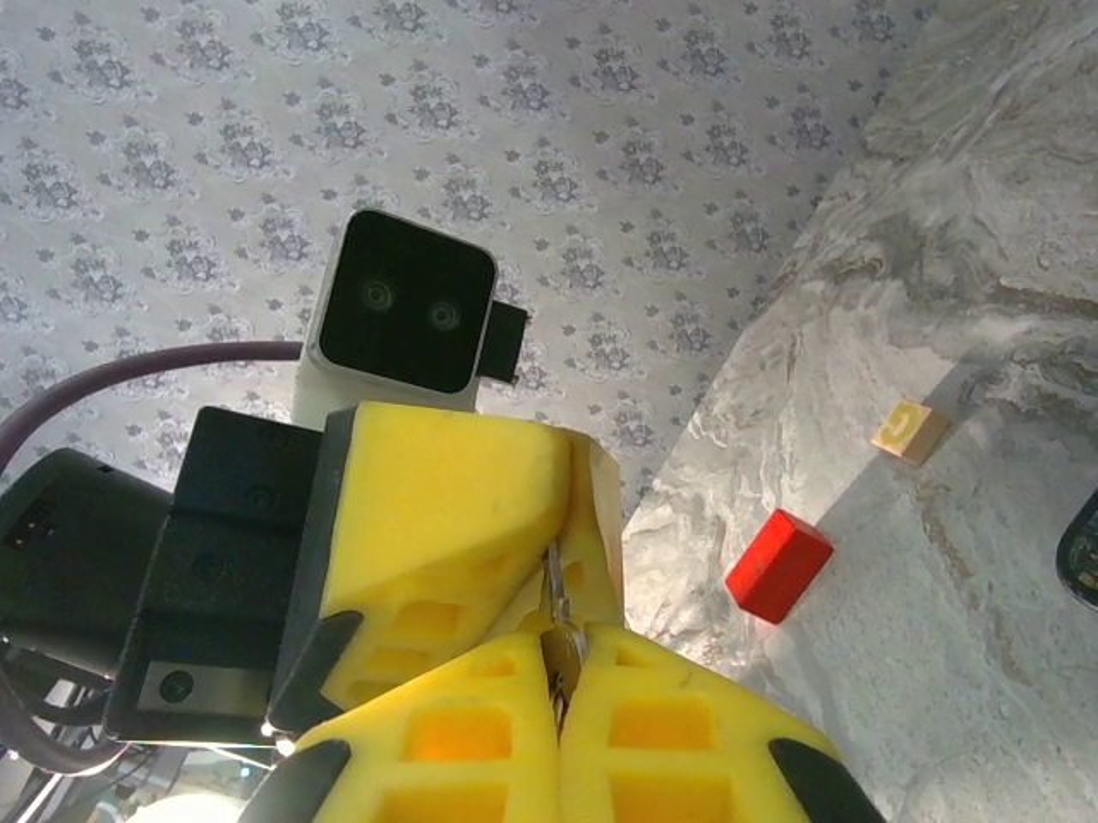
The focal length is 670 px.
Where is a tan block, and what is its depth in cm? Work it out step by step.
Location: (913, 429)
Edge pixels: (899, 455), (923, 406)
Apparent size = sqrt((923 - 899)**2 + (455 - 406)**2) = 55 px
Physical size ~ 3.0 cm
Distance from the camera = focal length * physical size / apparent size = 670 * 3.0 / 55 = 36.5 cm
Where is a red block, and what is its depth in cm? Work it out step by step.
Location: (786, 552)
Edge pixels: (746, 609), (808, 525)
Apparent size = sqrt((808 - 746)**2 + (609 - 525)**2) = 104 px
Physical size ~ 6.2 cm
Distance from the camera = focal length * physical size / apparent size = 670 * 6.2 / 104 = 39.9 cm
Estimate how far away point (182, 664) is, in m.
0.134
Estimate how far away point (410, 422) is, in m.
0.103
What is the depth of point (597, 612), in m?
0.105
